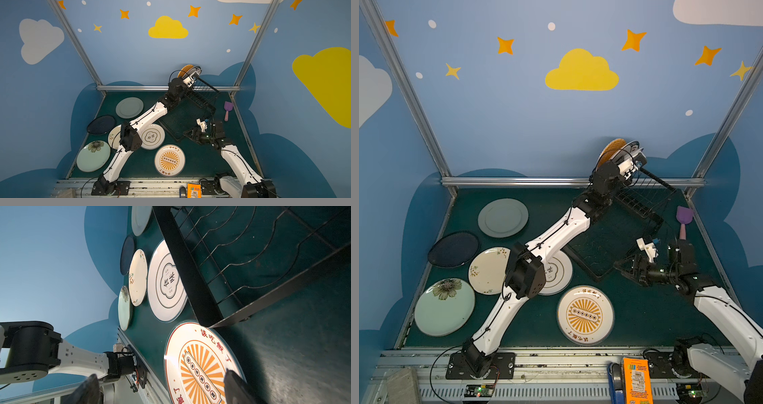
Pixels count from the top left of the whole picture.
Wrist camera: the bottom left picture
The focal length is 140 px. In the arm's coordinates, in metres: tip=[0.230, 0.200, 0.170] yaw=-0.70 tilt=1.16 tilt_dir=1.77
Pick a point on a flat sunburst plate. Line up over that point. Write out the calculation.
Flat sunburst plate: at (201, 372)
Where the gripper would land: (272, 352)
Error right in the image ≈ -0.115 m
Error up in the image ≈ -0.053 m
Image right, in the arm's axes = (cos(yaw), sin(yaw)) = (cos(-0.70), sin(-0.70)) = (0.765, -0.644)
Image up, in the arm's axes = (-sin(yaw), cos(yaw)) = (0.644, 0.765)
Move = error right * image right + error up * image up = -0.115 * (0.765, -0.644) + (-0.053) * (0.644, 0.765) = (-0.122, 0.034) m
Target = tip + move = (0.230, 0.200) + (-0.122, 0.034) = (0.108, 0.234) m
Distance to move = sqrt((-0.122)^2 + 0.034^2) = 0.127 m
Lined up before moving (within 0.02 m)? 0.127 >= 0.02, so no
